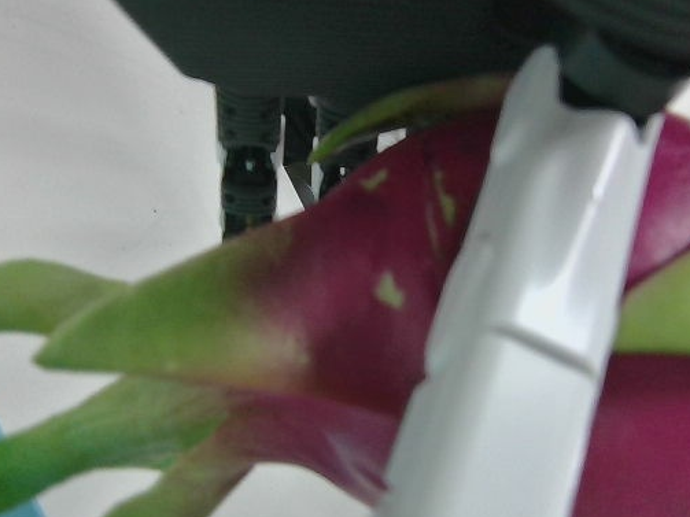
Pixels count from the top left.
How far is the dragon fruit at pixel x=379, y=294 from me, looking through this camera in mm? Approximately 89 mm.
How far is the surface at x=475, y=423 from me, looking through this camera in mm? Approximately 63 mm.
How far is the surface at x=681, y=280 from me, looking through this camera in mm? Approximately 79 mm.
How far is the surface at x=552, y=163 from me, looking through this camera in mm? Approximately 72 mm.
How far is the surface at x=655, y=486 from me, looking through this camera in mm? Approximately 85 mm.
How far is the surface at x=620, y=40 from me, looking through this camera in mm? Approximately 68 mm.
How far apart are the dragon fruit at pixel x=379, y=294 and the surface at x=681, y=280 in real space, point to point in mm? Straight line: 39 mm.
